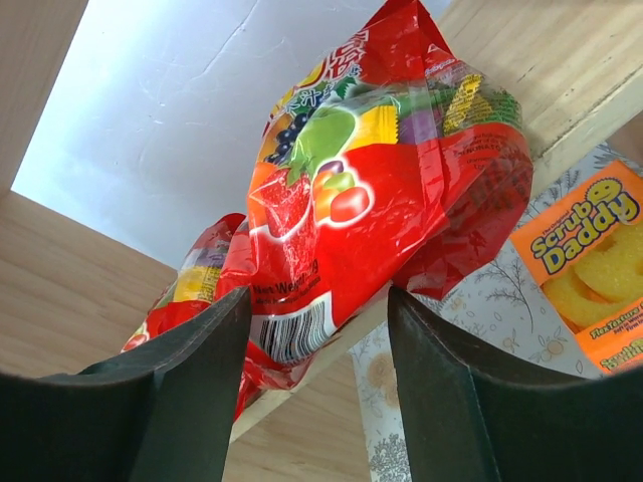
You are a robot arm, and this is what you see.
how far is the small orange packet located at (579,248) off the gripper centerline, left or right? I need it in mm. 201 mm to the right, approximately.
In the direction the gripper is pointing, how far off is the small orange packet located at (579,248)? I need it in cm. It's 11.3 cm.
